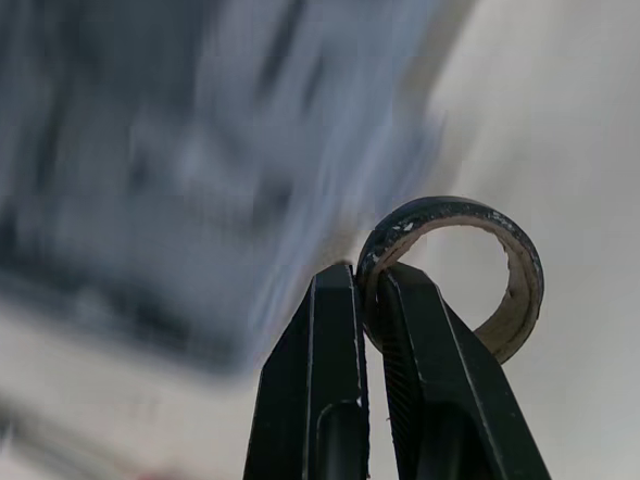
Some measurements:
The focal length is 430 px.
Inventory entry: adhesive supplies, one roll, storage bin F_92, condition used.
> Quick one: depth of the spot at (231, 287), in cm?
16.3
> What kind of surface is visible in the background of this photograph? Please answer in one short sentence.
The background shows a plain, pale, off-white surface.
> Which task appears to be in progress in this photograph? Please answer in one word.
Grasping
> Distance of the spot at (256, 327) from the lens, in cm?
16.5
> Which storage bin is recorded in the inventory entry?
Storage bin F_92
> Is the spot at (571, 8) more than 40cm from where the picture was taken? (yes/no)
no
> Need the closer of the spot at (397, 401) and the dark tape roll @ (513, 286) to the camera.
spot at (397, 401)
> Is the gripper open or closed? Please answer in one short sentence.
The gripper is closed on the wall of a ring-shaped object.
